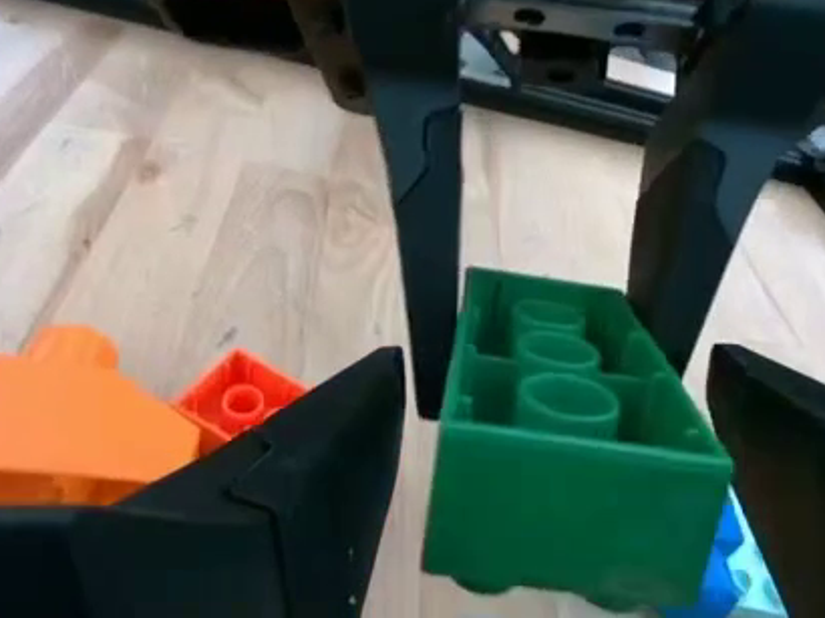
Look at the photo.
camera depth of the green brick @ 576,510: 7.0 centimetres
